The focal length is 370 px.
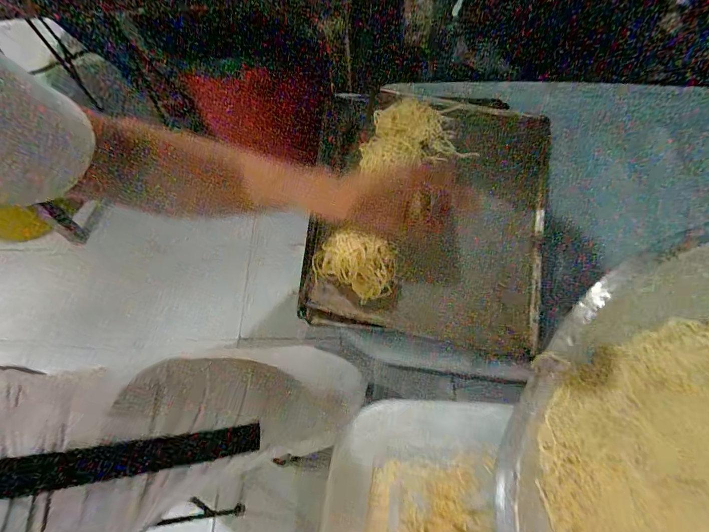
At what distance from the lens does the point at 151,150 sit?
0.42 meters

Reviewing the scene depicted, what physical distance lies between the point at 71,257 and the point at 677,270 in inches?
29.09

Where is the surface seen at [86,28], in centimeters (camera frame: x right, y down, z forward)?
(-24.5, -21.7, 33.6)

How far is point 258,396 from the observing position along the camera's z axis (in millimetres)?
501

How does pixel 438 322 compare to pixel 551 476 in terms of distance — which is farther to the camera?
pixel 438 322

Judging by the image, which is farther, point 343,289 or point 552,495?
point 343,289

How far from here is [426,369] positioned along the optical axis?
0.55 m

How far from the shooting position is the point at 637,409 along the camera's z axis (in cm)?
45.1

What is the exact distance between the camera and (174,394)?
0.48m

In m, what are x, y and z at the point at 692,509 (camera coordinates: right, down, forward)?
(0.394, 0.283, 0.427)

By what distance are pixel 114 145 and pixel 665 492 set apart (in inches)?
29.65

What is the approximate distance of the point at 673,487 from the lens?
433 mm

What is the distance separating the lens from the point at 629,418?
447 millimetres

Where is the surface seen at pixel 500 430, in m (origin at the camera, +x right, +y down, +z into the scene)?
(0.188, 0.211, 0.471)

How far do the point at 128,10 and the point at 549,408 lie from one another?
0.60 m

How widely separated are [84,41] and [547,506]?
684 mm

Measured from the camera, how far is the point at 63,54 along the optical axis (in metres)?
0.36

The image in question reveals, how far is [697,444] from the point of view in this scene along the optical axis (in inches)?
17.67

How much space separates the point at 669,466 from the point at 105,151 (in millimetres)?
756

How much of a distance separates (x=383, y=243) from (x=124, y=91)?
0.35m

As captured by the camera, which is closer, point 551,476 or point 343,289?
point 551,476
